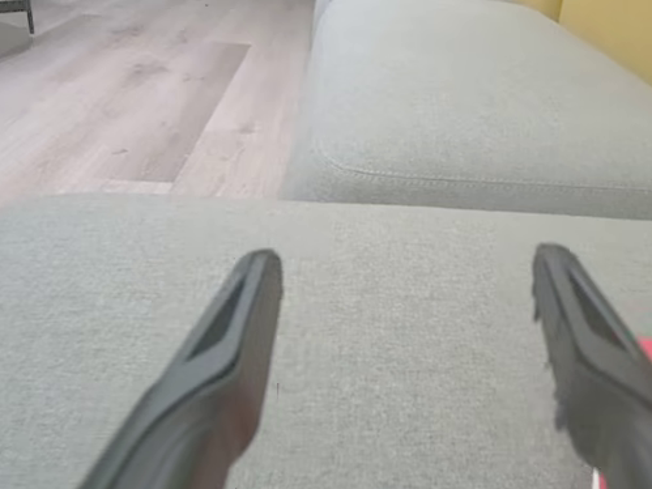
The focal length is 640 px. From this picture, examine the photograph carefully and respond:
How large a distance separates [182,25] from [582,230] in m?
2.463

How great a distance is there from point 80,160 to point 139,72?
66.8 cm

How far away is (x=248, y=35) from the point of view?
2.543m

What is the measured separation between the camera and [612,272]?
397mm

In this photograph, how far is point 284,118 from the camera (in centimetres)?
172.4

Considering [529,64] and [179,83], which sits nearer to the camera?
[529,64]

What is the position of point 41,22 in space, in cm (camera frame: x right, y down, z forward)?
(-107.0, -84.1, 248.7)

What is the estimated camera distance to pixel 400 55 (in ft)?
3.048

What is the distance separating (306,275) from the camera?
1.280ft

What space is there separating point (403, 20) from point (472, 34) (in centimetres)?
14.2

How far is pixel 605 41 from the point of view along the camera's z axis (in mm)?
1242

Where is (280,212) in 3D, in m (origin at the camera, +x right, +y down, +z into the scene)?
(-0.033, -0.024, 0.478)

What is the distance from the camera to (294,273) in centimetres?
39.3

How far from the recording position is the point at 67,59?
207.9cm

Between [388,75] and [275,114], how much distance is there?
0.950m

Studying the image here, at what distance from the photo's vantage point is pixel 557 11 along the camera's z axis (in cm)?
158.6

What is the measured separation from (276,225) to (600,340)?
383mm

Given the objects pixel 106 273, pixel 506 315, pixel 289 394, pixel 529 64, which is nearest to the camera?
pixel 289 394

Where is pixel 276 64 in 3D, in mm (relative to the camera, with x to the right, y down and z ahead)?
(-167, -617, 2187)

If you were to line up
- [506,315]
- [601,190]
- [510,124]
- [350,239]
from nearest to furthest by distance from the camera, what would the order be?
[506,315] < [350,239] < [601,190] < [510,124]

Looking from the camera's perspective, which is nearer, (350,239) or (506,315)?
(506,315)

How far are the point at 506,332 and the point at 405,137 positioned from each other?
37.6 centimetres

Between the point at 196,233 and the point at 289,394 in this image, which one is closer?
the point at 289,394
